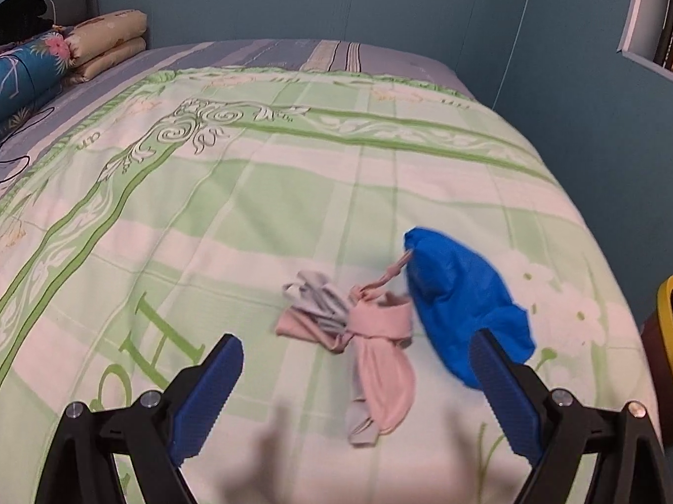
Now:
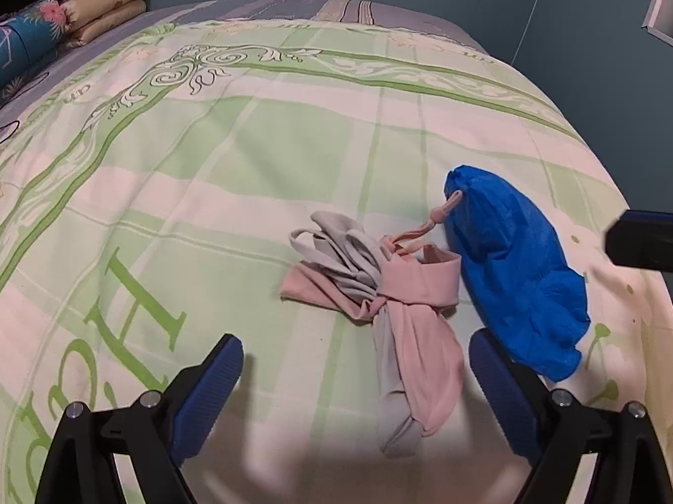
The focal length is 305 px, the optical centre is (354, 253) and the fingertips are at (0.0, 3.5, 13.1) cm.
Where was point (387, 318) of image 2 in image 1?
[353, 348]
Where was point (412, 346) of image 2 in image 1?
[371, 368]
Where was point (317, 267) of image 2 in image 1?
[302, 311]
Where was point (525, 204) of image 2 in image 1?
[466, 257]
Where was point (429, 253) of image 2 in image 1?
[389, 298]
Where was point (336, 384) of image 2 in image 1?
[317, 395]
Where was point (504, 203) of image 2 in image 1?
[445, 258]
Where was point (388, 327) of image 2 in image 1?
[353, 354]
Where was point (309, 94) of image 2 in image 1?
[297, 157]
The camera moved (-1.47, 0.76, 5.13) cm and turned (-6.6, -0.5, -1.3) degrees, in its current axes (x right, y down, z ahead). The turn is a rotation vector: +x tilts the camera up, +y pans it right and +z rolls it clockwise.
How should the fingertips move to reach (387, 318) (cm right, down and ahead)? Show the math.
In image 1: (353, 348)
Lens distortion: small
Without the rotation = (353, 348) rotated by (6.6, 0.5, 1.3) degrees = (354, 311)
Parallax in x = 354 - 387 = -33 px
Pixels from centre = 354 - 354 = 0 px
Depth = (focal length * move right - pixels from centre * move ahead) / parallax = (305 * (-1.47) - 0 * 5.13) / (-33) = (-448.35 - 0) / (-33) = -448.35 / (-33) = 13.6 cm
Right of the camera = (x - centre x) * depth / focal length = (387 - 354) * 13.6 / 305 = 1.5 cm
Down from the camera = (y - centre y) * depth / focal length = (318 - 253) * 13.6 / 305 = 2.9 cm
From the fingertips = (right, down, depth) - fingertips = (1.5, 2.9, 13.6) - (0.0, 3.5, 13.1) = (1.5, -0.6, 0.5) cm
Would the fingertips close on that exact spot? maybe
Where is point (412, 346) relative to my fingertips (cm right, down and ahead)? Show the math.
In image 1: (371, 368)
Lens distortion: small
Without the rotation = (371, 368) rotated by (6.6, 0.5, 1.3) degrees = (371, 330)
Parallax in x = 371 - 412 = -41 px
Pixels from centre = 371 - 354 = 17 px
Depth = (focal length * move right - pixels from centre * move ahead) / parallax = (305 * (-1.47) - 17 * 5.13) / (-41) = (-448.35 - 87.21) / (-41) = -535.56 / (-41) = 13.1 cm
Right of the camera ~ 2.6 cm
Down from the camera ~ 4.2 cm
From the fingertips = (right, down, depth) - fingertips = (2.6, 4.2, 13.1) - (0.0, 3.5, 13.1) = (2.6, 0.7, 0.0) cm
Would the fingertips close on that exact spot? maybe
